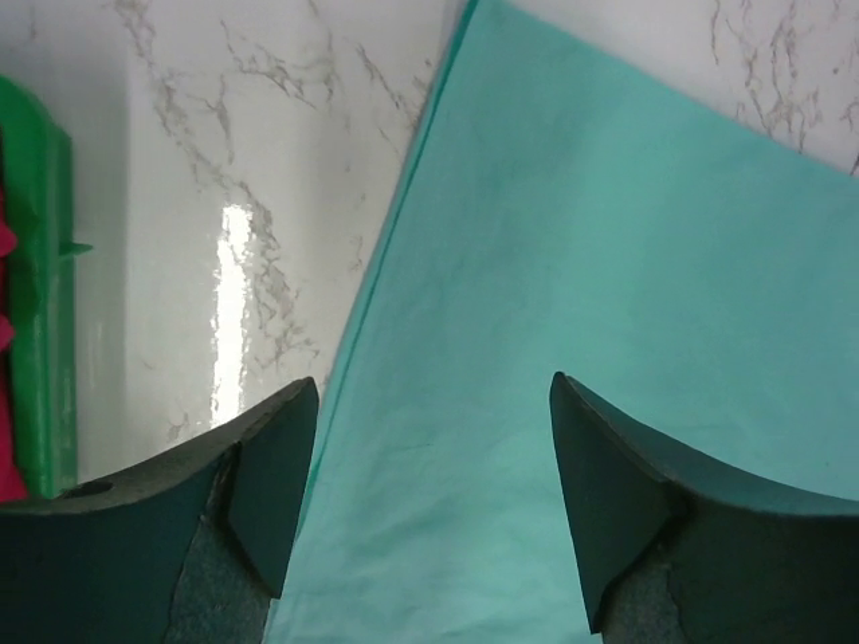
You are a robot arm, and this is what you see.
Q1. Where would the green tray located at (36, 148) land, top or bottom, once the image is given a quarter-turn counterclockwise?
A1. Bottom

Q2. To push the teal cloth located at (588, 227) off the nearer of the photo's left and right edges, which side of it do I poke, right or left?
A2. Left

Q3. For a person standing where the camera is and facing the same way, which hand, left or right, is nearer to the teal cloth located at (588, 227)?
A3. Right

